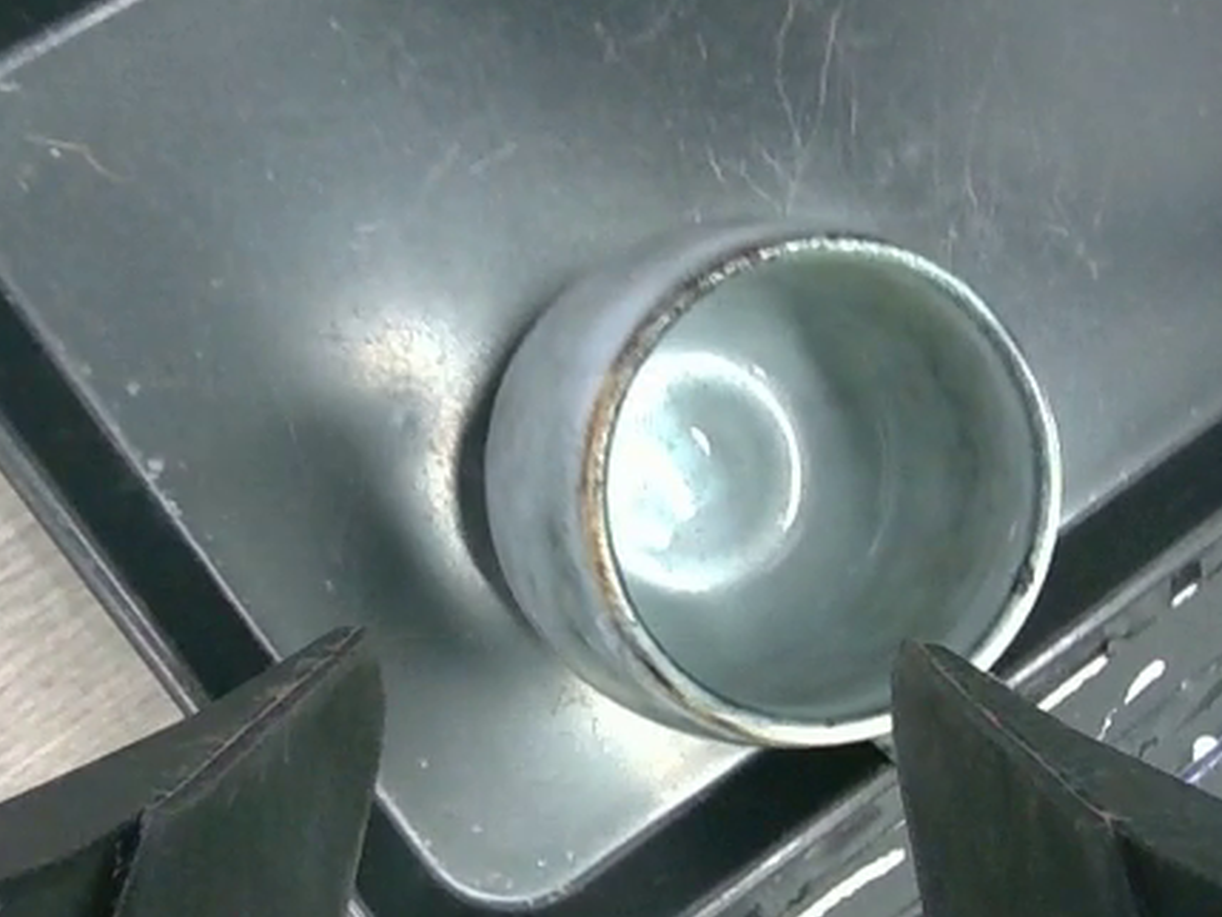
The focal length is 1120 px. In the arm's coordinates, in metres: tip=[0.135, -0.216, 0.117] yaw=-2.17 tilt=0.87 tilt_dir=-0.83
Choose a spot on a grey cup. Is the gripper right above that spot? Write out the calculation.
Grey cup: pixel (773, 459)
Where the gripper would land: (607, 640)
Gap right in the image ≈ 0.055 m
Gap up in the image ≈ 0.028 m
Image right, in the arm's axes = (cos(yaw), sin(yaw)) = (cos(-2.17), sin(-2.17)) = (-0.564, -0.826)
Image up, in the arm's axes = (-sin(yaw), cos(yaw)) = (0.826, -0.564)
Move = gap right × image right + gap up × image up = 0.055 × (-0.564, -0.826) + 0.028 × (0.826, -0.564) = (-0.008, -0.061) m
Goal = tip + move = (0.135, -0.216) + (-0.008, -0.061) = (0.127, -0.277) m
Length of the move = √((-0.008)² + (-0.061)²) = 0.062 m
Lined up (within 0.02 m)? 0.062 ≥ 0.02, so no
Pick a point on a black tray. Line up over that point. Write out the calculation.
Black tray: pixel (203, 109)
Where the gripper would land: (607, 640)
Gap right in the image ≈ -0.066 m
Gap up in the image ≈ 0.098 m
Image right, in the arm's axes = (cos(yaw), sin(yaw)) = (cos(-2.17), sin(-2.17)) = (-0.564, -0.826)
Image up, in the arm's axes = (-sin(yaw), cos(yaw)) = (0.826, -0.564)
Move = gap right × image right + gap up × image up = -0.066 × (-0.564, -0.826) + 0.098 × (0.826, -0.564) = (0.118, -0.001) m
Goal = tip + move = (0.135, -0.216) + (0.118, -0.001) = (0.253, -0.217) m
Length of the move = √(0.118² + (-0.001)²) = 0.118 m
Already lined up (within 0.02 m)? 0.118 ≥ 0.02, so no
